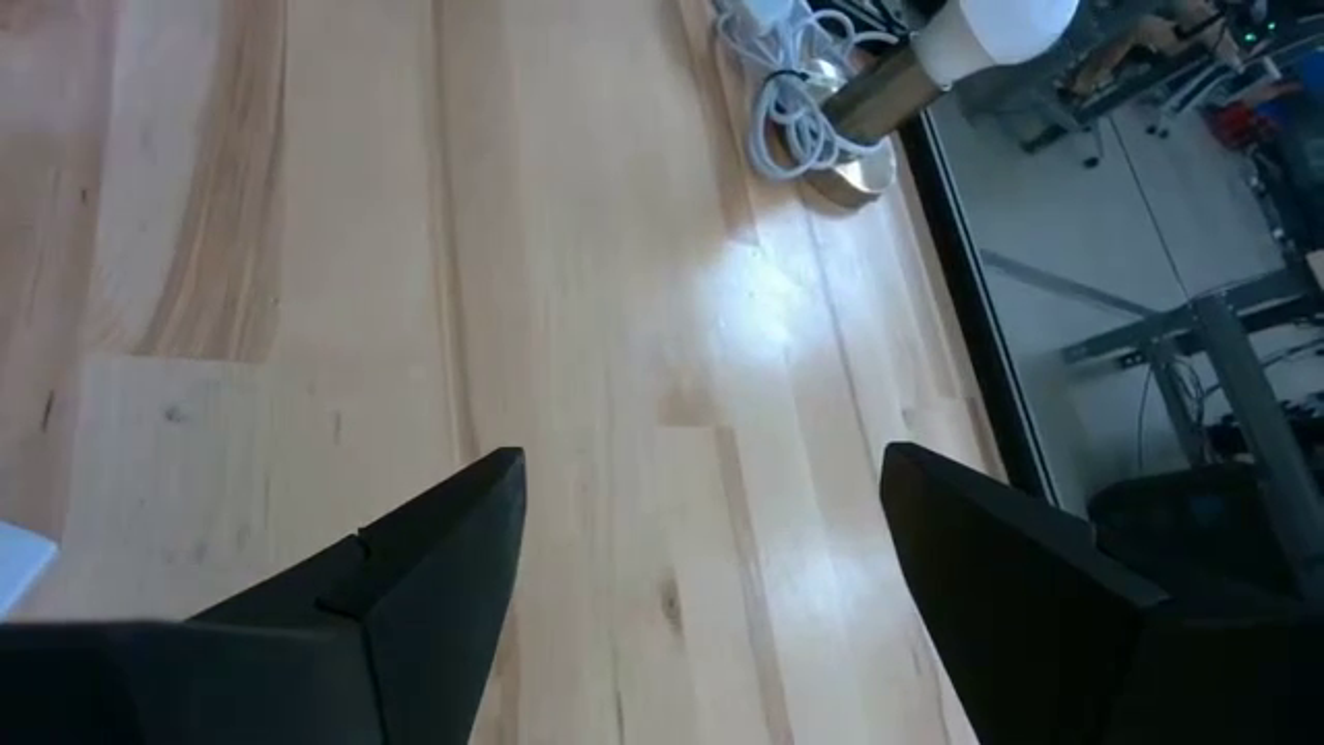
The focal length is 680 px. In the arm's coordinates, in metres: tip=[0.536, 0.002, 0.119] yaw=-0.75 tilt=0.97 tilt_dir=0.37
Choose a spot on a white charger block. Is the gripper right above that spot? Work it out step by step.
White charger block: pixel (38, 551)
Going straight down, the gripper lands at: (467, 590)
Gap right in the image ≈ -0.099 m
Gap up in the image ≈ -0.004 m
Image right, in the arm's axes = (cos(yaw), sin(yaw)) = (cos(-0.75), sin(-0.75)) = (0.732, -0.682)
Image up, in the arm's axes = (-sin(yaw), cos(yaw)) = (0.682, 0.732)
Move = gap right × image right + gap up × image up = -0.099 × (0.732, -0.682) + (-0.004) × (0.682, 0.732) = (-0.075, 0.065) m
Goal = tip + move = (0.536, 0.002) + (-0.075, 0.065) = (0.461, 0.067) m
Distance to move = √((-0.075)² + 0.065²) = 0.099 m
Lined up (within 0.02 m)? 0.099 ≥ 0.02, so no
